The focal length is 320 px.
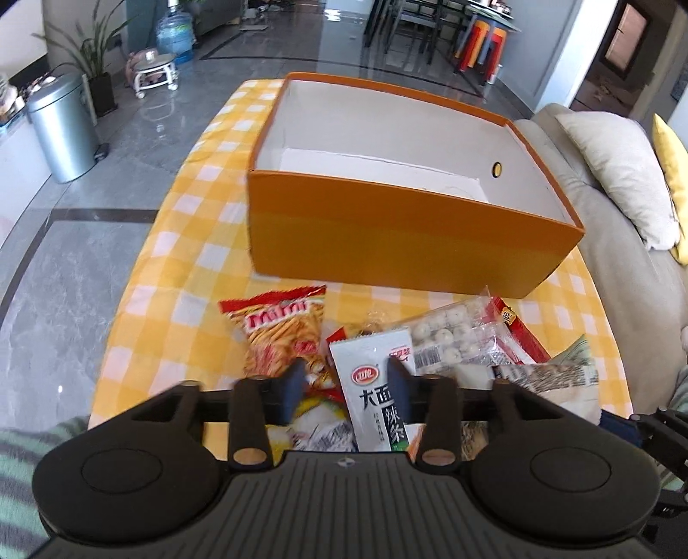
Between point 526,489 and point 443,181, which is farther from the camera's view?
point 443,181

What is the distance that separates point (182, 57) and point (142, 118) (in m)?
0.882

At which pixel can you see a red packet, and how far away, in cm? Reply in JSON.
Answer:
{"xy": [522, 336], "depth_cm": 25.0}

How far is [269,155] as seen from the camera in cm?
26.8

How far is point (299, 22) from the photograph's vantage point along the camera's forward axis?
257.9cm

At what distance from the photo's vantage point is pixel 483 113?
339mm

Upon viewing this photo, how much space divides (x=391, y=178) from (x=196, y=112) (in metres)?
1.238

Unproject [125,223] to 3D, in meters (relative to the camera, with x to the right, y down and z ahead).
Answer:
(-0.644, -0.187, 0.762)

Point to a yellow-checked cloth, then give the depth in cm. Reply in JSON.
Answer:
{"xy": [180, 267], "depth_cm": 26.4}

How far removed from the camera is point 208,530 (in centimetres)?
3.7

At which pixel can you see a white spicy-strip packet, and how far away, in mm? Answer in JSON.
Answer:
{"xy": [373, 395], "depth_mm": 194}

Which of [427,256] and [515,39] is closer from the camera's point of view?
[427,256]

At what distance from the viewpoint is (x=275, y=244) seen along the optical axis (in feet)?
0.800

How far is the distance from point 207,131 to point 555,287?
52.3 centimetres

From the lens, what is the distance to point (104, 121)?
1.073 m

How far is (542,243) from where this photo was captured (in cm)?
24.0

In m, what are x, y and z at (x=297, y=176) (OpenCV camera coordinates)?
(-0.030, -0.069, 0.191)

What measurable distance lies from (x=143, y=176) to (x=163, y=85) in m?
0.947

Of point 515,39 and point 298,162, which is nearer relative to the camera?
point 298,162

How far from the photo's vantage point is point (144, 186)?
0.855m
